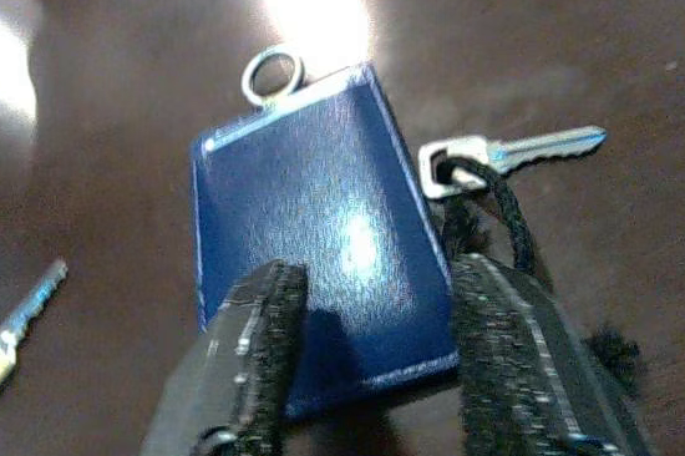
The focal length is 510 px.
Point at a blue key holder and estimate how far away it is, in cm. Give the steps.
Pixel: (308, 183)
Endpoints: (198, 289), (426, 209)
Span in pixels = √((426 - 198)² + (289 - 209)²) = 242 px
Physical span ≈ 6.8 cm
Distance from the camera = focal length × physical span / span in pixels = 510 × 6.8 / 242 = 14.3 cm
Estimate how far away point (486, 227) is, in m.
0.13
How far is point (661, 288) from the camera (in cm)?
10.7
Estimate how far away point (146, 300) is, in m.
0.16
